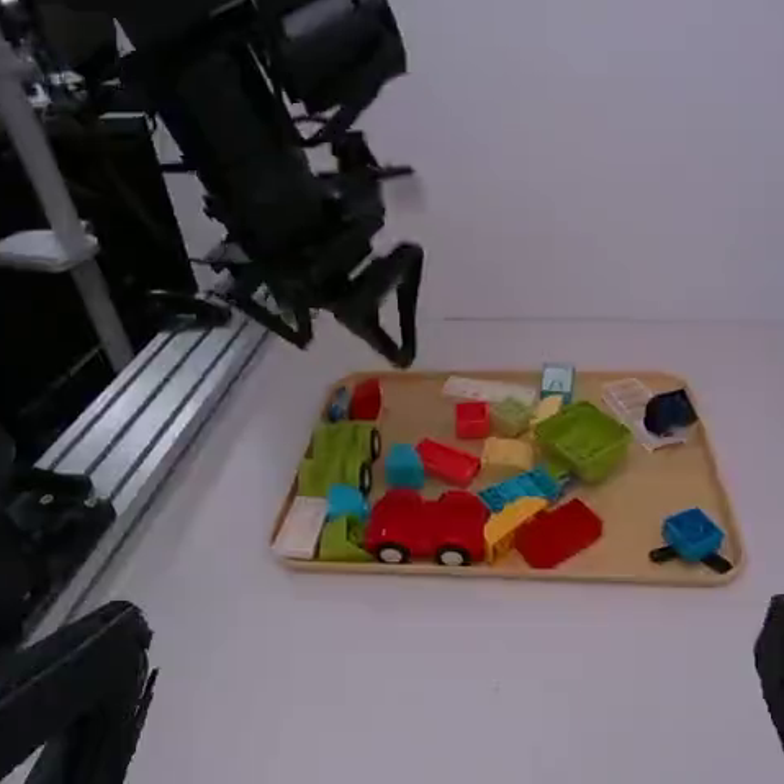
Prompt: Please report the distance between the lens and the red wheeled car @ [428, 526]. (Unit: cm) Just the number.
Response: 50.5

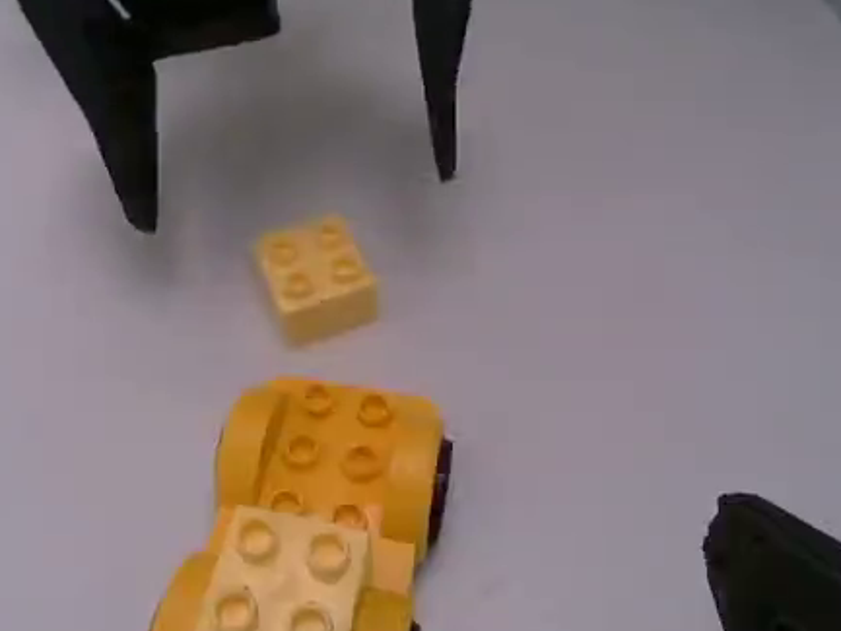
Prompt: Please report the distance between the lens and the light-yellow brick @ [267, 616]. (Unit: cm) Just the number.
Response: 15.7

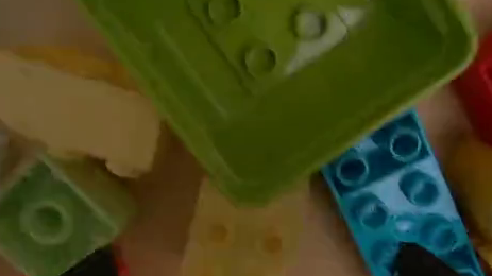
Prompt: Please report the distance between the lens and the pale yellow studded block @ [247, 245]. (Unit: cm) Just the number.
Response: 12.8

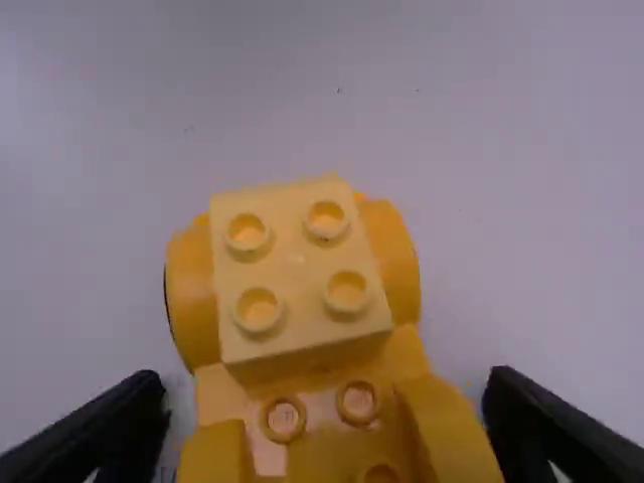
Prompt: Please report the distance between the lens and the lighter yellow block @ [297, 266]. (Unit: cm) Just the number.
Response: 7.6

